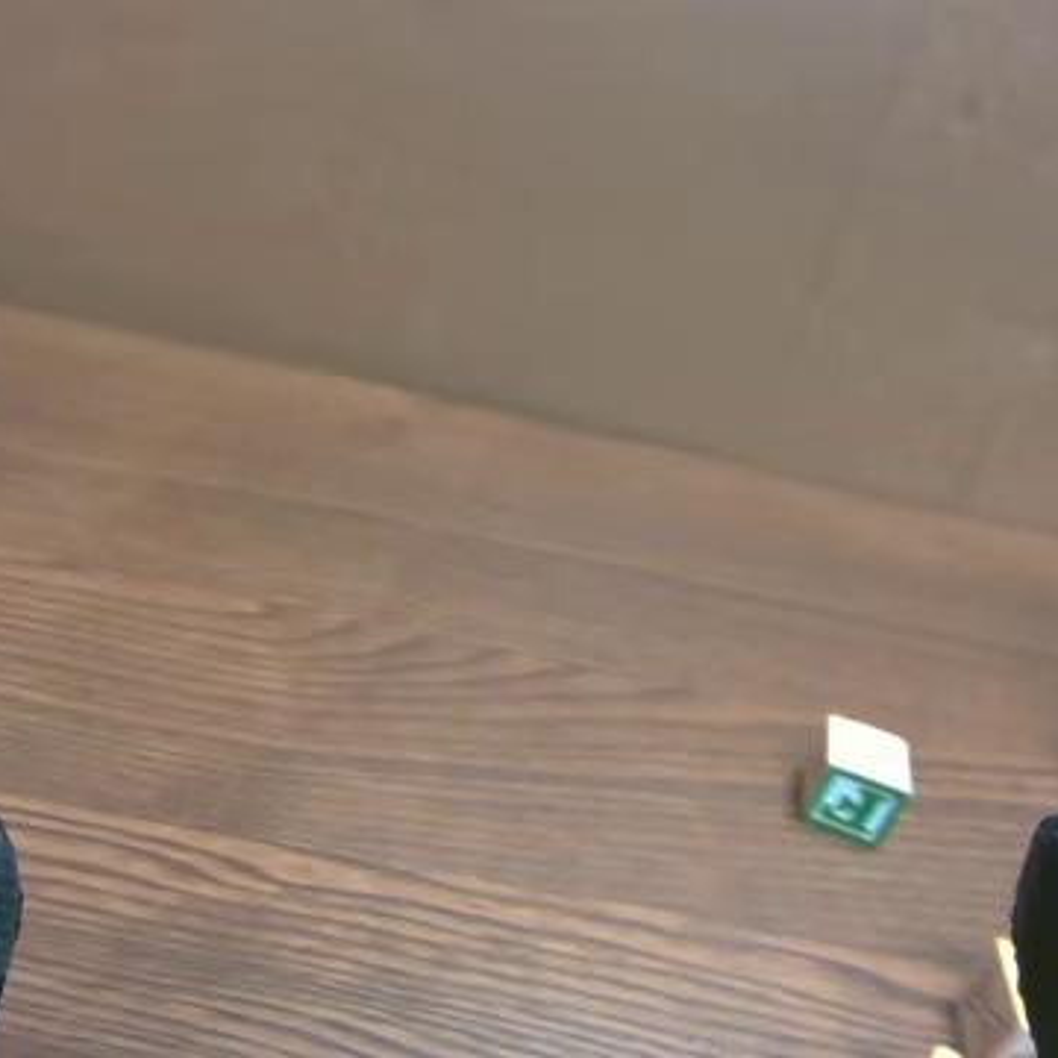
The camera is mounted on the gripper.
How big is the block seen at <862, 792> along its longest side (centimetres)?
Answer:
It's about 4.1 centimetres long.
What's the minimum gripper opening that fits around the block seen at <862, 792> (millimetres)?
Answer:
My estimate is 29 millimetres.
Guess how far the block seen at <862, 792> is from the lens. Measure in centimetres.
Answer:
It's about 33.8 centimetres away.
